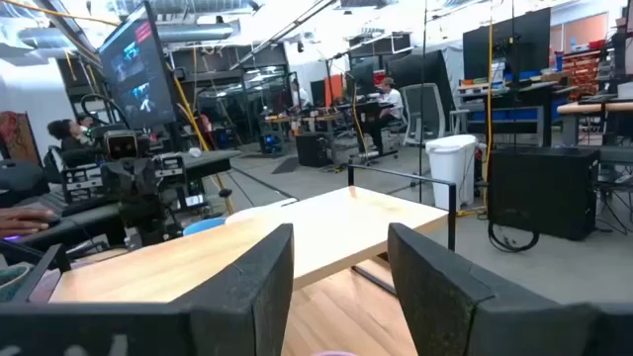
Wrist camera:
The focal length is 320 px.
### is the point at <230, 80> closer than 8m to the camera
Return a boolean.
True

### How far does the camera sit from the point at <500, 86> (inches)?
It's about 98.7in away.

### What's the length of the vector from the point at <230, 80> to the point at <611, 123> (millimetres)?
4464mm

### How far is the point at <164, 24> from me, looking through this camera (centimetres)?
430.4cm, roughly.

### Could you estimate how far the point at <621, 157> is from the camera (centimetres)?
Somewhere near 195.2cm.

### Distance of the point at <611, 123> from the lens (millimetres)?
It's about 2082mm away.

